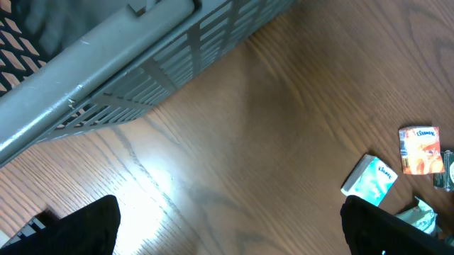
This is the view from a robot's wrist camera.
Turning the photo upside down by flipping it top to bottom, on which side would the snack bag near (420, 137) appear, left or right?
(a) right
(b) left
a
Moving sideways, through which edge could the snack bag near (420, 137) leave the frame only after the longer trip: right or left?
(a) left
(b) right
a
